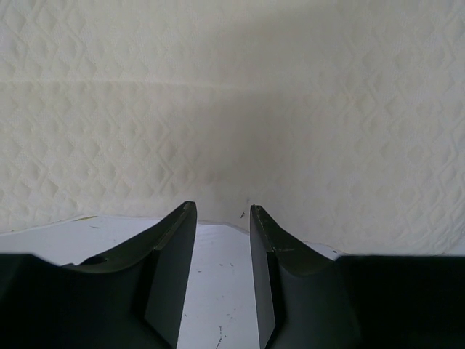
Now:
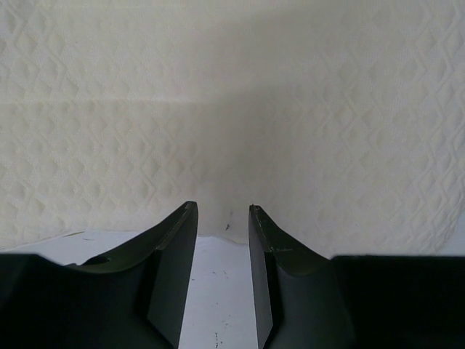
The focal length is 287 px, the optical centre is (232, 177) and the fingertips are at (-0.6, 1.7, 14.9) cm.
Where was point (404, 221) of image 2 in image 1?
[422, 214]
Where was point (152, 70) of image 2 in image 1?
[173, 52]
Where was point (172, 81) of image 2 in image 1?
[192, 64]
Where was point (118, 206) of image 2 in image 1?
[132, 190]
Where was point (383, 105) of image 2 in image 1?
[407, 94]
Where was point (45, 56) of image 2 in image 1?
[64, 34]
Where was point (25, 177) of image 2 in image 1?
[40, 157]
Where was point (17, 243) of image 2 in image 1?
[27, 225]
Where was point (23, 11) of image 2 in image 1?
out of view
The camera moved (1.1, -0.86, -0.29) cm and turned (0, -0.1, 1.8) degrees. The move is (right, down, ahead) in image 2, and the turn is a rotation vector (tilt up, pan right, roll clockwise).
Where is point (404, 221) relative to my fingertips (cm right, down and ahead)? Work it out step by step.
Same point in image 1: (422, 214)
Lens distortion: small
Without the rotation = (422, 214) rotated by (0, 0.1, -1.8) degrees = (424, 208)
Parallax in x = 424 - 404 = 20 px
Pixels from centre = 424 - 232 = 192 px
Depth = (focal length × move right - pixels from centre × move ahead) / parallax = (287 × 1.1 - 192 × (-0.29)) / 20 = (315.7 - (-55.68)) / 20 = 371.38 / 20 = 18.6 cm
Right of the camera ≈ 11.3 cm
Down from the camera ≈ 2.9 cm
From the fingertips = (right, down, depth) - fingertips = (11.3, 2.9, 18.6) - (-0.6, 1.7, 14.9) = (11.9, 1.2, 3.7) cm
Between the fingers? no
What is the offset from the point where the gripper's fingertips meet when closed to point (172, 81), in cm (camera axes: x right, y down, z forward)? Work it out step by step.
Same point in image 1: (192, 64)
Lens distortion: small
Without the rotation = (192, 64) rotated by (0, 0.1, -1.8) degrees = (189, 65)
Parallax in x = 189 - 172 = 17 px
Pixels from centre = 189 - 232 = -43 px
Depth = (focal length × move right - pixels from centre × move ahead) / parallax = (287 × 1.1 - (-43) × (-0.29)) / 17 = (315.7 - 12.47) / 17 = 303.23 / 17 = 17.8 cm
Right of the camera = (x - centre x) × depth / focal length = (172 - 232) × 17.8 / 287 = -3.7 cm
Down from the camera = (y - centre y) × depth / focal length = (81 - 177) × 17.8 / 287 = -6.0 cm
From the fingertips = (right, down, depth) - fingertips = (-3.7, -6.0, 17.8) - (-0.6, 1.7, 14.9) = (-3.1, -7.7, 2.9) cm
Between the fingers? no
